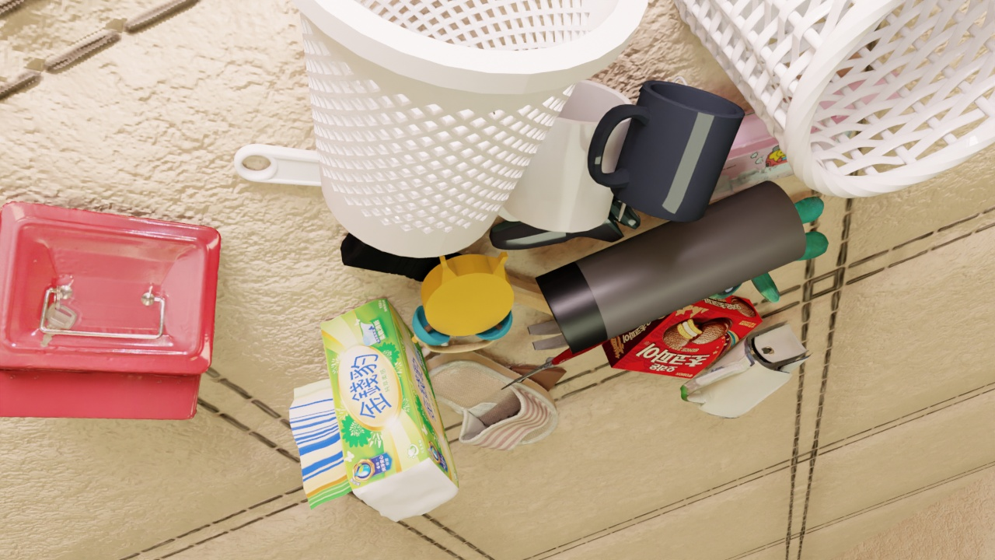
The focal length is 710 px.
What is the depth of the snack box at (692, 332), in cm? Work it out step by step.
Edge pixels: (612, 368), (755, 306)
Real size parallel to the image plane ≈ 19.7 cm
Apparent size = √((755 - 612)² + (368 - 306)²) = 156 px
Depth = focal length · real size / apparent size = 710 · 19.7 / 156 = 89.7 cm
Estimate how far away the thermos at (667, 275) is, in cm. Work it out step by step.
Edge pixels: (529, 327), (798, 212)
Real size parallel to the image plane ≈ 28.1 cm
Apparent size = √((798 - 529)² + (327 - 212)²) = 293 px
Depth = focal length · real size / apparent size = 710 · 28.1 / 293 = 68.1 cm
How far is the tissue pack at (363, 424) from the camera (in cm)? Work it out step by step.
Edge pixels: (338, 315), (396, 521)
Real size parallel to the image plane ≈ 21.1 cm
Apparent size = √((396 - 338)² + (521 - 315)²) = 214 px
Depth = focal length · real size / apparent size = 710 · 21.1 / 214 = 70.0 cm
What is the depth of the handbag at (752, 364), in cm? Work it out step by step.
Edge pixels: (700, 409), (796, 336)
Real size parallel to the image plane ≈ 16.2 cm
Apparent size = √((796 - 700)² + (409 - 336)²) = 121 px
Depth = focal length · real size / apparent size = 710 · 16.2 / 121 = 95.1 cm
